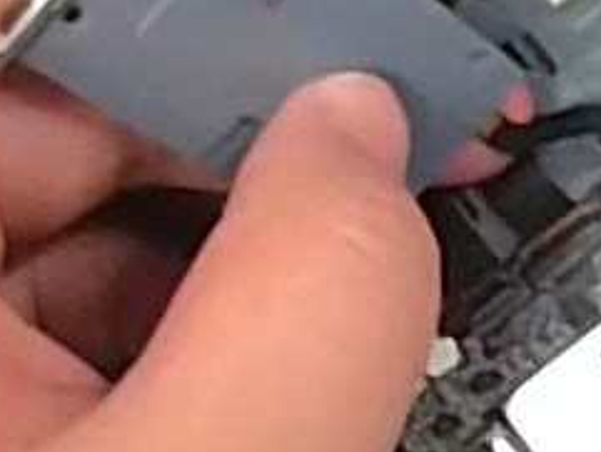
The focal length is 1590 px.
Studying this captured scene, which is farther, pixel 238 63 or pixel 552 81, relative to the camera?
pixel 552 81

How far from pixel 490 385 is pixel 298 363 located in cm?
6.1

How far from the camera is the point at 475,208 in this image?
0.179 meters

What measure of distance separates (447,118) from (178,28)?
3.3cm

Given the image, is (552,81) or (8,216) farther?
(552,81)

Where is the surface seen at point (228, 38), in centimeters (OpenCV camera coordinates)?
(-0.7, -1.7, 14.3)

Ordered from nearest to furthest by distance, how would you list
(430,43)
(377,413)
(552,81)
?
(377,413) < (430,43) < (552,81)

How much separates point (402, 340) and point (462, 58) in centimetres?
3.5

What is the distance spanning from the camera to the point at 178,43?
141 mm

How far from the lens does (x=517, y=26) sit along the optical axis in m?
0.179

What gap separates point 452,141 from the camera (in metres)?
0.162

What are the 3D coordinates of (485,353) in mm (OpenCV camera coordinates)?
(21, 14, 182)

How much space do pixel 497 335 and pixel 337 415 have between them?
5.9 centimetres

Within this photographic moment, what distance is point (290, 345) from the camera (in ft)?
0.409

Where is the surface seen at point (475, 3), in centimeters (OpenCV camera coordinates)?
(2.0, -2.5, 18.0)

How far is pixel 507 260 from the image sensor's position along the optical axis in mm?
180

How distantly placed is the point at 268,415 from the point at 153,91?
0.036 m

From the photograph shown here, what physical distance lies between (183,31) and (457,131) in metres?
0.034

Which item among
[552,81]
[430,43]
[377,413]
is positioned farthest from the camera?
[552,81]

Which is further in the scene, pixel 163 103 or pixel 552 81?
pixel 552 81

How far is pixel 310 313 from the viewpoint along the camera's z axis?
0.414ft

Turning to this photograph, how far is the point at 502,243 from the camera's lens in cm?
18.0

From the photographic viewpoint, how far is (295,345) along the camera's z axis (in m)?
0.125
